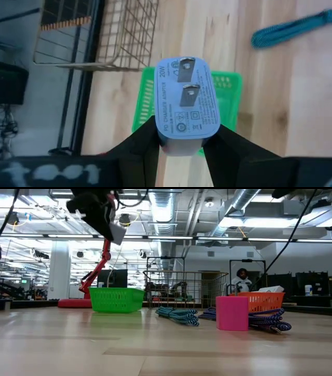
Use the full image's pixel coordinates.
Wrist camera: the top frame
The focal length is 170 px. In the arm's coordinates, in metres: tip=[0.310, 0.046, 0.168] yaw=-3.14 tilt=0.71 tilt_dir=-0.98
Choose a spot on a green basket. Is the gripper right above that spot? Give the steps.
Green basket: pixel (228, 82)
Going straight down, the gripper lands at: (182, 124)
Error right in the picture: about 0.018 m
Error up in the picture: about 0.065 m
Picture right, in the arm's axes = (cos(yaw), sin(yaw)) = (cos(-3.14), sin(-3.14)) = (-1.000, -0.002)
Picture up, in the arm's axes = (-sin(yaw), cos(yaw)) = (0.002, -1.000)
Move = error right * picture right + error up * picture up = 0.018 * (-1.000, -0.002) + 0.065 * (0.002, -1.000) = (-0.018, -0.065) m
New position = tip + move = (0.310, 0.046) + (-0.018, -0.065) = (0.292, -0.019) m
Length of the move = sqrt((-0.018)^2 + (-0.065)^2) = 0.067 m
Lined up (within 0.02 m)? 0.067 >= 0.02, so no
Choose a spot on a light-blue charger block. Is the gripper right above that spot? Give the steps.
Light-blue charger block: pixel (185, 101)
Going straight down, the gripper lands at: (182, 124)
Error right in the picture: about 0.014 m
Error up in the picture: about 0.008 m
Picture right, in the arm's axes = (cos(yaw), sin(yaw)) = (cos(-3.14), sin(-3.14)) = (-1.000, -0.002)
Picture up, in the arm's axes = (-sin(yaw), cos(yaw)) = (0.002, -1.000)
Move = error right * picture right + error up * picture up = 0.014 * (-1.000, -0.002) + 0.008 * (0.002, -1.000) = (-0.014, -0.008) m
New position = tip + move = (0.310, 0.046) + (-0.014, -0.008) = (0.296, 0.038) m
Length of the move = sqrt((-0.014)^2 + (-0.008)^2) = 0.016 m
Lined up (within 0.02 m)? 0.016 < 0.02, so yes
